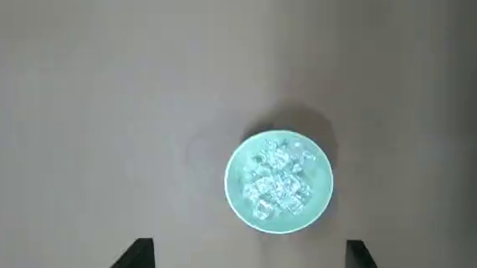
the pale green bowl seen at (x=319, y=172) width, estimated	13.5 cm
